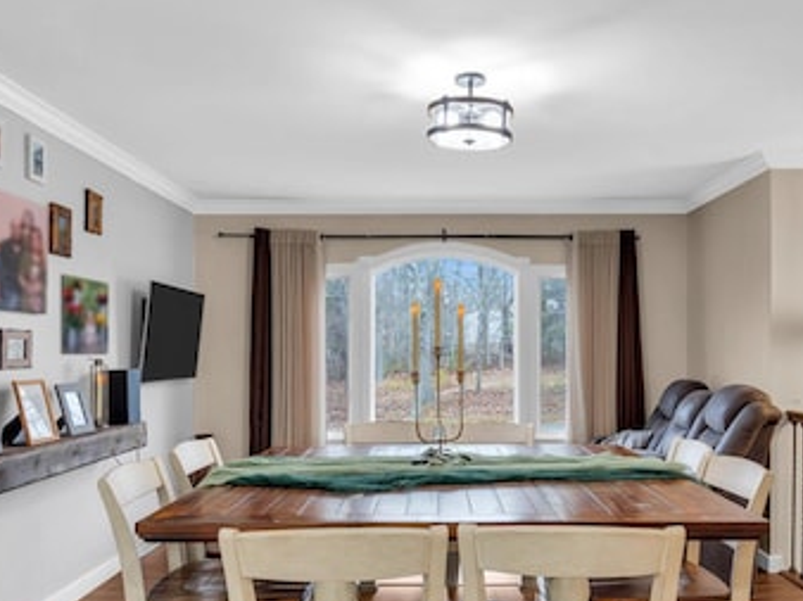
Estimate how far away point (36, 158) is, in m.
3.878
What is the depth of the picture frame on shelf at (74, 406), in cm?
398.2
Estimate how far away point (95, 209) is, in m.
4.496
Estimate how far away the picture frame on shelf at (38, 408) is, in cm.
361.7
